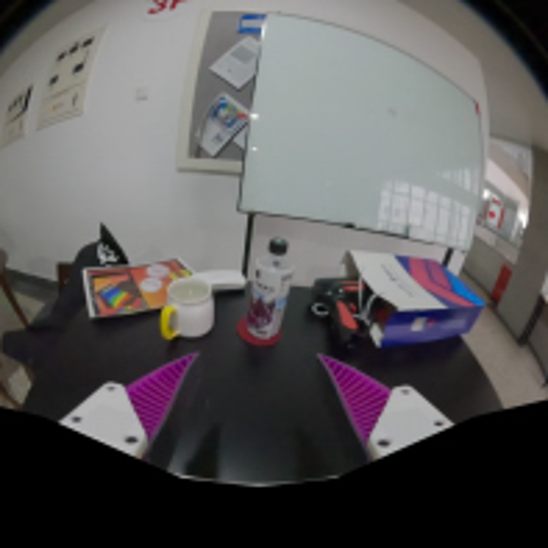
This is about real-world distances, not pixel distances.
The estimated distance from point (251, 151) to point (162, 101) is 73.2 cm.
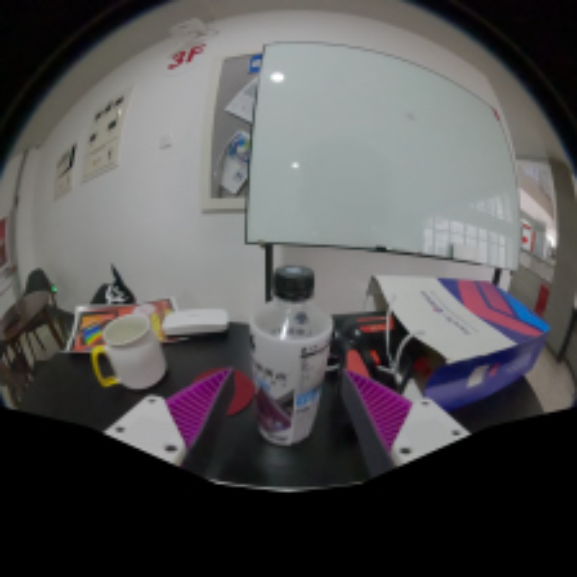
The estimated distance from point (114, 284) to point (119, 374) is 56.4 cm.
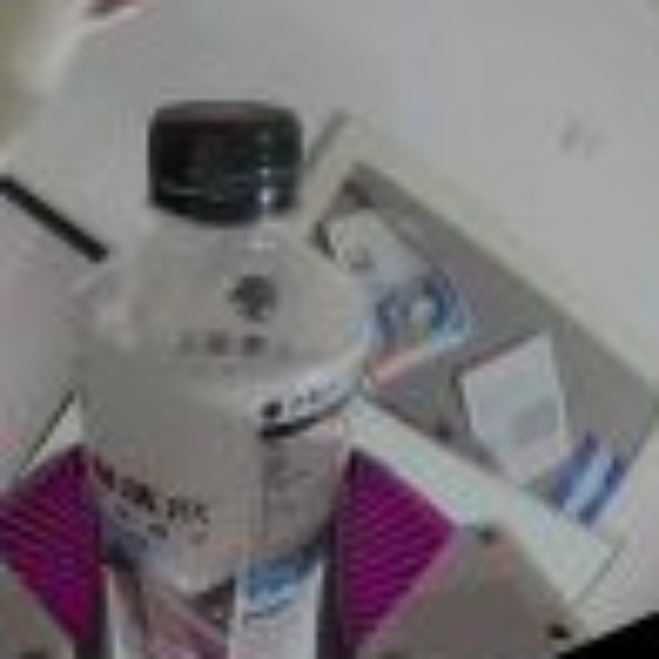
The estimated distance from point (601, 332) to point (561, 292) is 14.8 cm.
